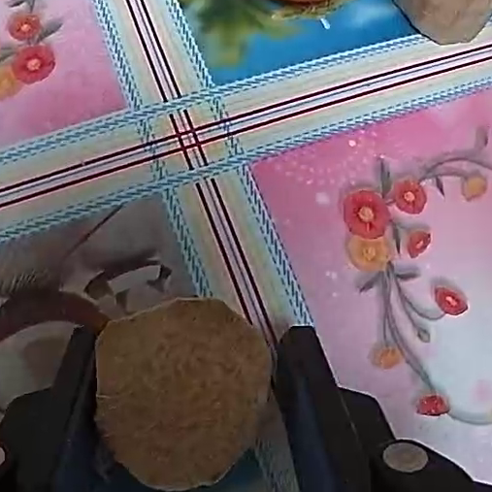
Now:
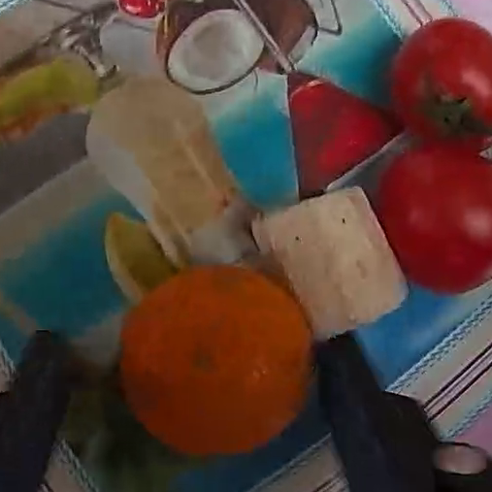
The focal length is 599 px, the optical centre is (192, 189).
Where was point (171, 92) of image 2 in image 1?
out of view
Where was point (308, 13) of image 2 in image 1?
out of view
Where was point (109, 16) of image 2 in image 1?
out of view
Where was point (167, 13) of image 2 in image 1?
out of view
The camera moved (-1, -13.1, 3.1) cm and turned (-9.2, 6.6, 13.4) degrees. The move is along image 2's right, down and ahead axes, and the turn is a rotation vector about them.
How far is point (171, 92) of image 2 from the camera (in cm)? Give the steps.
Match in image 1: out of view, so can't triangulate
Depth ≈ 13.9 cm
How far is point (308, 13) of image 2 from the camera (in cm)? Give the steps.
Match in image 1: out of view, so can't triangulate
Depth ≈ 14.7 cm
